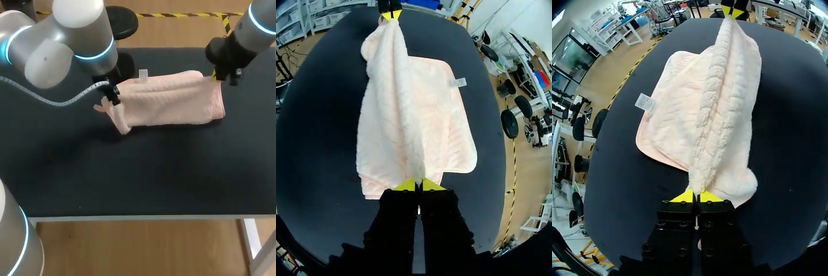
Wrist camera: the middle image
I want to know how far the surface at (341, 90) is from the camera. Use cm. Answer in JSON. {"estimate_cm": 23.6}
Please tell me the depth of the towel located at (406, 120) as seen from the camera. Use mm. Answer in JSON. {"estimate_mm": 129}
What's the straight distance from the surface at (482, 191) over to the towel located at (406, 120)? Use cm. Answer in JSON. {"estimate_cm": 28.0}
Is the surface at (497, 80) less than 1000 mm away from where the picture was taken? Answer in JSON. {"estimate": false}
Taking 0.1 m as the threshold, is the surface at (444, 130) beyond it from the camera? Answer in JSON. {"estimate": true}
